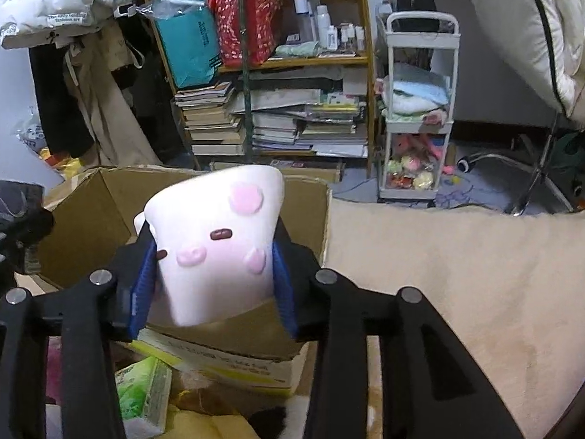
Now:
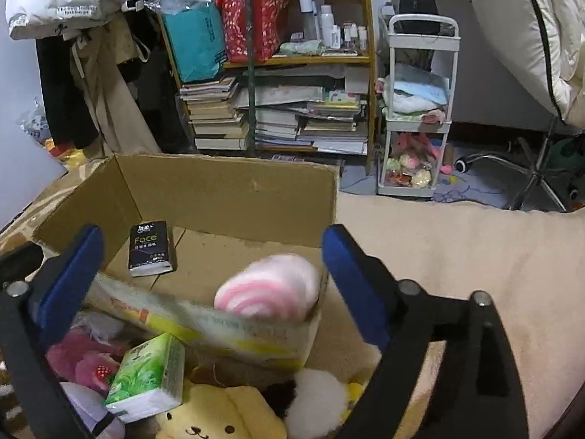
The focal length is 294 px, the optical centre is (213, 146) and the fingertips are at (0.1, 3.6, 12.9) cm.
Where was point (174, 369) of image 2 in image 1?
[157, 395]
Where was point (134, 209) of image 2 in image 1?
[122, 226]
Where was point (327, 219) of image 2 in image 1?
[320, 233]
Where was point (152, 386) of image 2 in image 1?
[133, 415]
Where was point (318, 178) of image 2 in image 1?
[313, 196]
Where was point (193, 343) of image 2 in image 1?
[180, 367]
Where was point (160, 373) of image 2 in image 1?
[142, 400]
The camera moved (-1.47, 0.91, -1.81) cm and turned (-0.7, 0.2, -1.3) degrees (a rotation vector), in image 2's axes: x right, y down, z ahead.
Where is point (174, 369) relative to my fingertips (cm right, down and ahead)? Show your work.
Same point in image 1: (157, 395)
Lens distortion: too large to triangulate
Depth: about 16.8 cm
Right of the camera: about -2.9 cm
Down from the camera: about 16.4 cm
Offset = (right, down, depth) - fingertips = (-2.9, 16.4, 16.8) - (0.1, 3.6, 12.9) = (-3.0, 12.8, 3.9) cm
Between the fingers? no
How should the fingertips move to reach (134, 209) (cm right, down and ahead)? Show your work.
Same point in image 1: (122, 226)
Lens distortion: too large to triangulate
Depth: about 36.2 cm
Right of the camera: about -10.2 cm
Down from the camera: about 8.2 cm
Offset = (right, down, depth) - fingertips = (-10.2, 8.2, 36.2) - (0.1, 3.6, 12.9) = (-10.3, 4.6, 23.3) cm
Between the fingers? no
